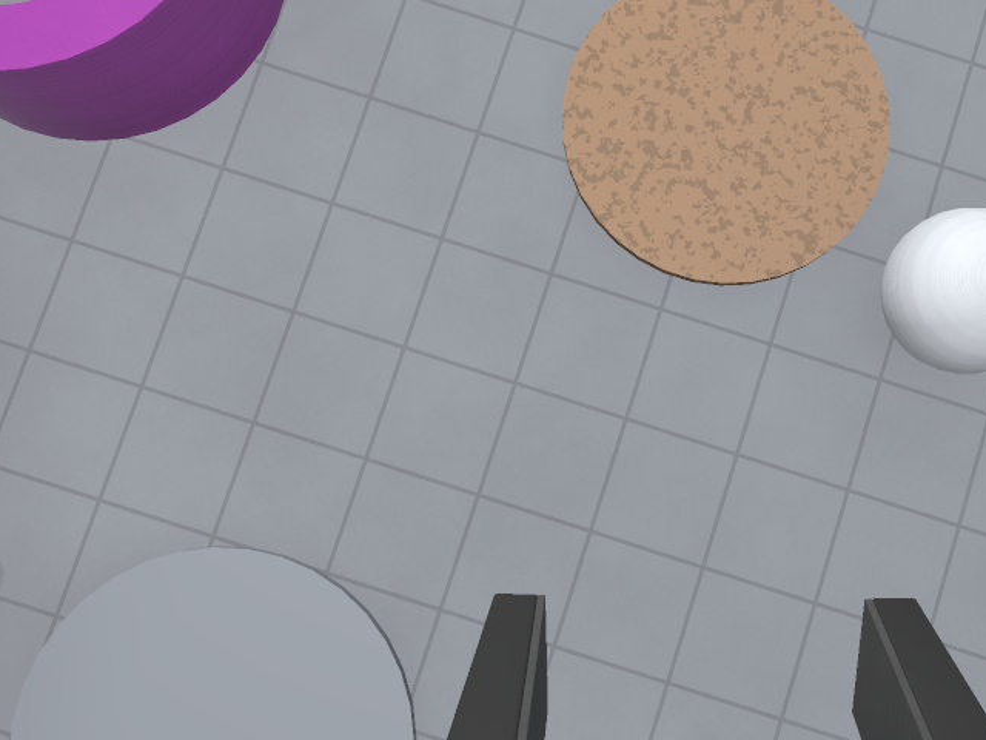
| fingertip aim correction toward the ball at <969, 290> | right by 0.074 m / up by 0.009 m |
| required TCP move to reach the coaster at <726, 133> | right by 0.020 m / up by 0.039 m / forward by 0.181 m |
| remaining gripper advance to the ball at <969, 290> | 0.128 m |
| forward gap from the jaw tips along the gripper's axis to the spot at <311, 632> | 0.117 m |
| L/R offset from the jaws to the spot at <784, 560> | right by 0.036 m |
